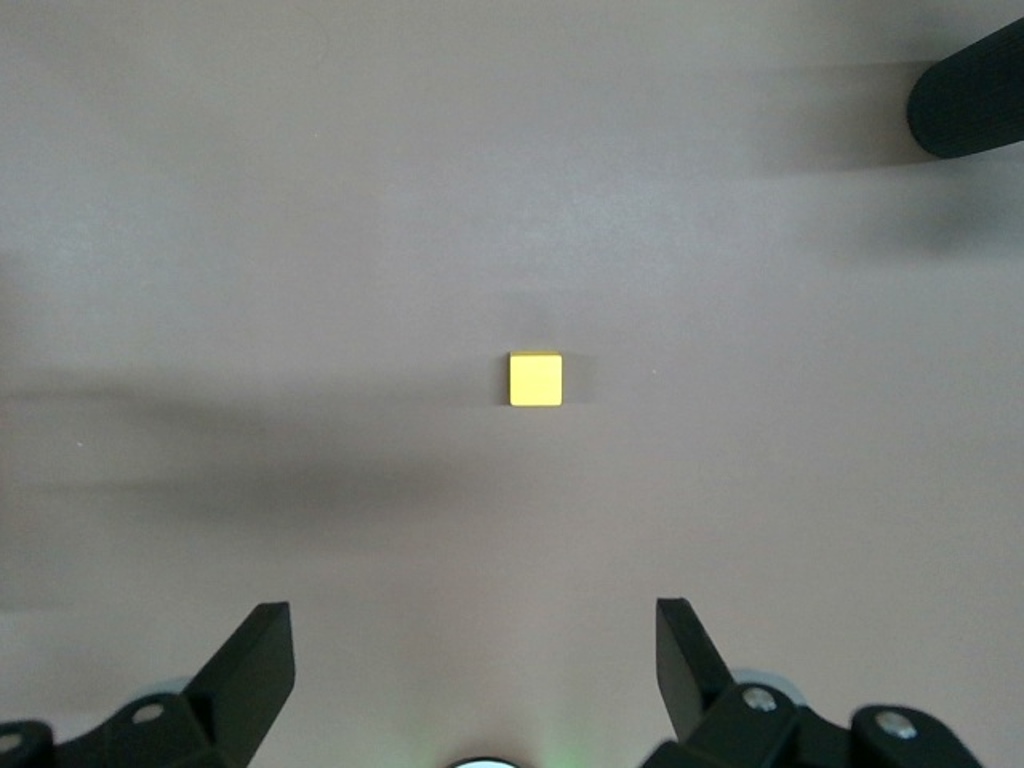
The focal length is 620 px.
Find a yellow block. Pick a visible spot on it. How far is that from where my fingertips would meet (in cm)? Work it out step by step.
Where the fingertips would meet: pixel (475, 611), depth ≈ 16.4 cm
Yellow block: pixel (535, 372), depth ≈ 61.6 cm
Forward = object depth − fingertip depth = 61.6 − 16.4 = 45.2 cm
Right of the fingertips ≈ 3.0 cm
Down from the fingertips ≈ -7.4 cm
Distance = √(forward² + right² + down²) = √(45.2² + 3.0² + (-7.4)²) = 45.9 cm
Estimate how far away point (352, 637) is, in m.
0.707
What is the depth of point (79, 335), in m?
0.647
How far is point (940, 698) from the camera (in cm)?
73.1
